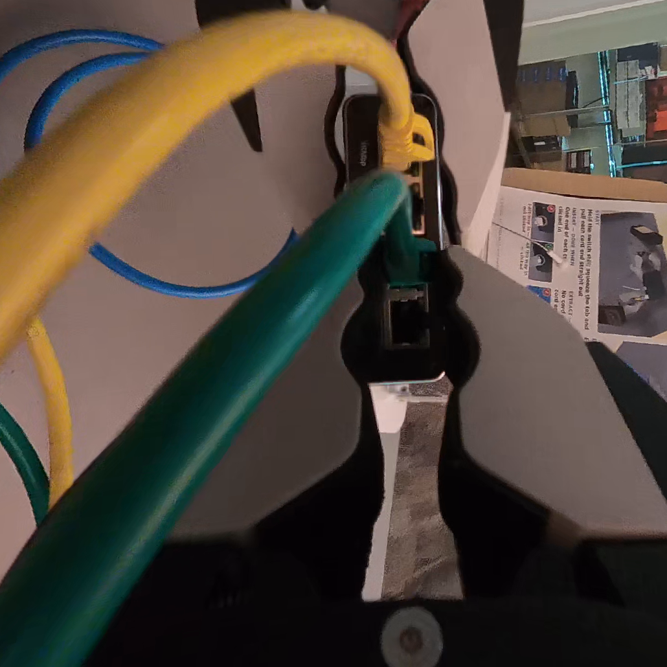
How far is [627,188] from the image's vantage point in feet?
1.57

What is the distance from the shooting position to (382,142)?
13.4cm

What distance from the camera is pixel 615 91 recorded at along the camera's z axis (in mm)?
3042

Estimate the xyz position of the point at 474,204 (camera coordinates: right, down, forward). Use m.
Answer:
(0.048, -0.044, 0.164)

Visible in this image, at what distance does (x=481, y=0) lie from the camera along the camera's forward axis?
0.14 meters

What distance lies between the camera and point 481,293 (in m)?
0.10

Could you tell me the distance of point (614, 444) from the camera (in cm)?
7.1

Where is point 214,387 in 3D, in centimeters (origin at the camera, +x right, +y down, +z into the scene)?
(-1.1, 0.5, 5.5)

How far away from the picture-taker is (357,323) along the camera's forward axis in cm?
10.2

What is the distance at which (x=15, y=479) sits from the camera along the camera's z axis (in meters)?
0.30

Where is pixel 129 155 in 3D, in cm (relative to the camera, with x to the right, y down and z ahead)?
(-1.7, -1.6, 4.7)

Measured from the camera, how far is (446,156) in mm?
159
